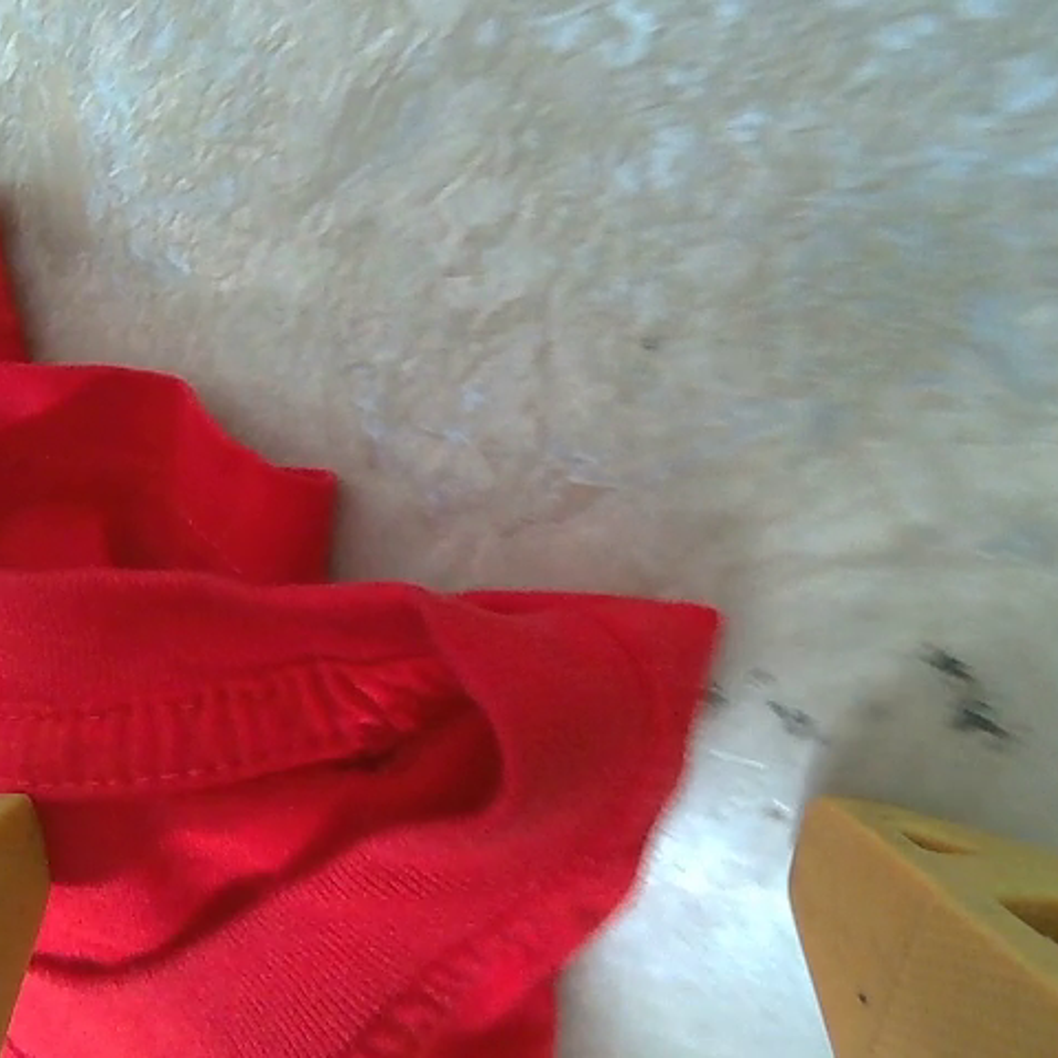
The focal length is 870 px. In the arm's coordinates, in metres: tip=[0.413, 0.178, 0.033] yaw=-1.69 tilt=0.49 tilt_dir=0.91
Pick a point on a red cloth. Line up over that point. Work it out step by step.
Red cloth: pixel (344, 810)
Going straight down, the gripper lands at: (417, 836)
Error right in the image ≈ -0.007 m
Error up in the image ≈ 0.004 m
Image right, in the arm's axes = (cos(yaw), sin(yaw)) = (cos(-1.69), sin(-1.69)) = (-0.119, -0.993)
Image up, in the arm's axes = (-sin(yaw), cos(yaw)) = (0.993, -0.119)
Move = error right × image right + error up × image up = -0.007 × (-0.119, -0.993) + 0.004 × (0.993, -0.119) = (0.005, 0.006) m
Target = tip + move = (0.413, 0.178) + (0.005, 0.006) = (0.418, 0.184) m
Length of the move = √(0.005² + 0.006²) = 0.008 m
Already lined up (within 0.02 m)? 0.008 < 0.02, so yes
